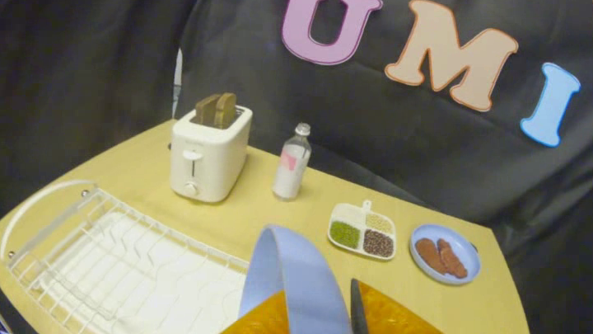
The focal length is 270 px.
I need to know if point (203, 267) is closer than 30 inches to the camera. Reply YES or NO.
YES

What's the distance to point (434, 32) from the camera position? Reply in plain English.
Close to 25.4 inches.

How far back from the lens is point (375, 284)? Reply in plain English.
Estimated at 17.6 inches.

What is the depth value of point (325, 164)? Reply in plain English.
I'd say 39.1 inches.

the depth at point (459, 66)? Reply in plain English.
26.2 inches or so.

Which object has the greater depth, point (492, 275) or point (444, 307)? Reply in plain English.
Point (492, 275) is further.

